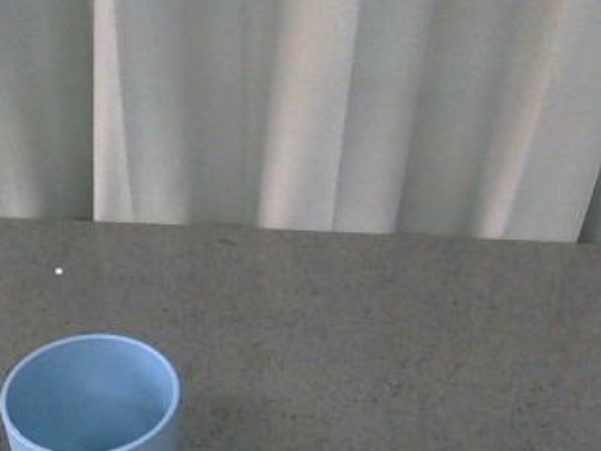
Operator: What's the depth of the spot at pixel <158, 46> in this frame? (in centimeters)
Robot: 59.2
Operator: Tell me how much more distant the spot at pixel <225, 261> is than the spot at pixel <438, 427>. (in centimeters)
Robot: 15.5
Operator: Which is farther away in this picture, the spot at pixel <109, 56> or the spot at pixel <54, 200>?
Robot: spot at pixel <54, 200>
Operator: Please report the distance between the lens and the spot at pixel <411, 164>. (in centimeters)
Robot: 67.2
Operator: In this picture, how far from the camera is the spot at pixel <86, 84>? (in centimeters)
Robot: 63.9
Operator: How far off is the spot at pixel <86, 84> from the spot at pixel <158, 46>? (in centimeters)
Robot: 8.8
